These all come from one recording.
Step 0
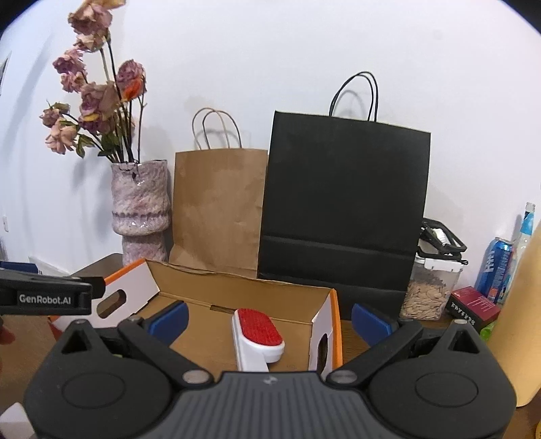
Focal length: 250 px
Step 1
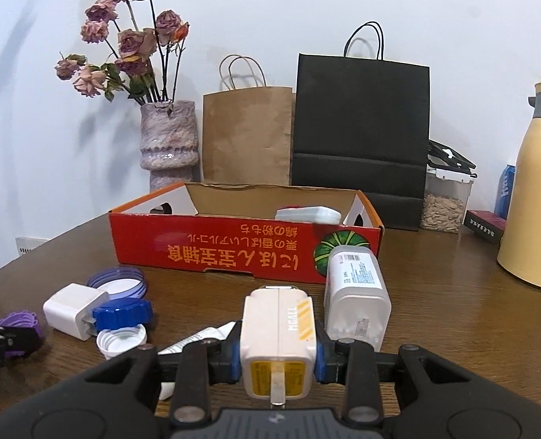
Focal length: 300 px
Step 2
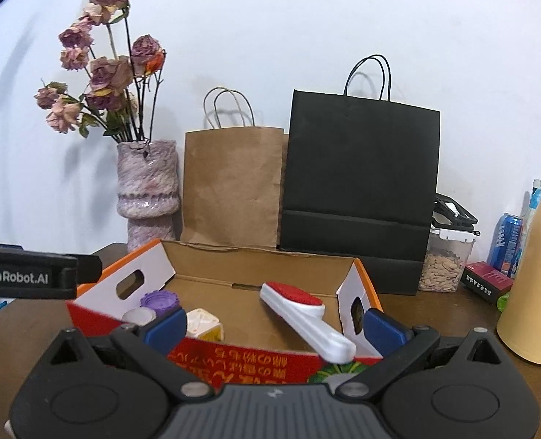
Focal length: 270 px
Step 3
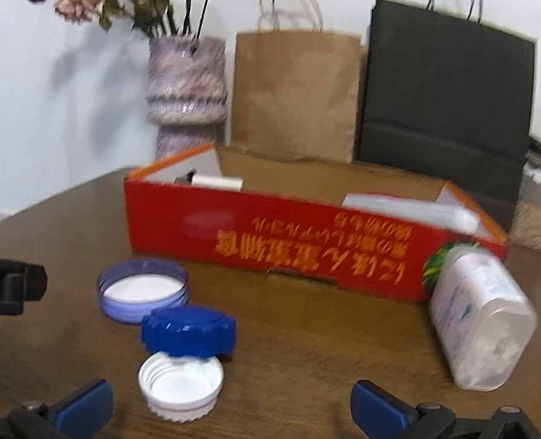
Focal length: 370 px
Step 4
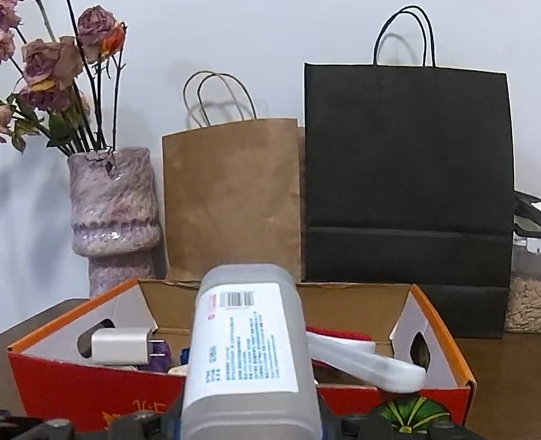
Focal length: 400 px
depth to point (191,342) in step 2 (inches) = 8
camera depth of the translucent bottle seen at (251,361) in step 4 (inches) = 4
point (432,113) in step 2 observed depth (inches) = 14
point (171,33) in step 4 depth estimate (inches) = 23
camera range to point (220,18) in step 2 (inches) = 19
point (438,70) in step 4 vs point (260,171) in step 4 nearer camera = point (438,70) in step 4
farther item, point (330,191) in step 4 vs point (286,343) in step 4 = point (330,191) in step 4
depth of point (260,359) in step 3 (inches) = 8
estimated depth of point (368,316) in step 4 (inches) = 16
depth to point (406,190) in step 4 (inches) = 17
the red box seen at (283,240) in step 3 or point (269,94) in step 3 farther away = point (269,94) in step 3
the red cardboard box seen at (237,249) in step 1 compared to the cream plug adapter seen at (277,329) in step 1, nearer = cream plug adapter
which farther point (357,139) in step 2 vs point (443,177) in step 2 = point (443,177) in step 2
